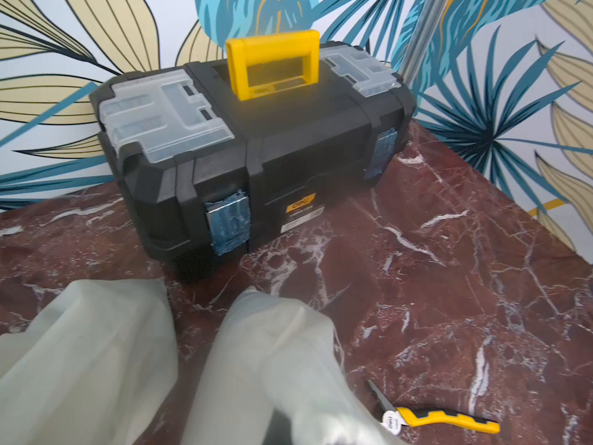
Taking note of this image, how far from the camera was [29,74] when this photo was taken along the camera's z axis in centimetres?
31.6

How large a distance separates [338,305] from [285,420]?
327 millimetres

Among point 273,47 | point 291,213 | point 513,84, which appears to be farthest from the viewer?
point 513,84

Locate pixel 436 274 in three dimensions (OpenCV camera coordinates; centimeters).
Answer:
(23.1, 8.0, 43.2)

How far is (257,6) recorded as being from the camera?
0.406 m

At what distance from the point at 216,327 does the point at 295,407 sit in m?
0.301

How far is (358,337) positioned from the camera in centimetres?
35.9

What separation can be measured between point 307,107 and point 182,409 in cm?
34.7

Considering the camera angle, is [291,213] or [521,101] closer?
[291,213]

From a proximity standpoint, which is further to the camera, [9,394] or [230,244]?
[230,244]

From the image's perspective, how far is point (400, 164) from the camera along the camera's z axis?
0.578m

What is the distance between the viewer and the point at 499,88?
1.826 ft

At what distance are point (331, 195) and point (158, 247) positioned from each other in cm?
25.9

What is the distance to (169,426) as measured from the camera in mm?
284

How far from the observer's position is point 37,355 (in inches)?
6.59

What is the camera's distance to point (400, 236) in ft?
1.528

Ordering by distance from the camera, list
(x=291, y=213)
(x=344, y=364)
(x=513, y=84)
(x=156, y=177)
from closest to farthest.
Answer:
(x=156, y=177) < (x=344, y=364) < (x=291, y=213) < (x=513, y=84)

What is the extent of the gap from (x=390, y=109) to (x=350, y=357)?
0.320 metres

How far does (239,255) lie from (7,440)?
25.7 centimetres

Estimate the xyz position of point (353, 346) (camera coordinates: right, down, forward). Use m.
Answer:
(0.076, 0.153, 0.351)

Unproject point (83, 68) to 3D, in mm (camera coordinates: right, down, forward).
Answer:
(-266, -180, 339)

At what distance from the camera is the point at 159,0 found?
13.26 inches
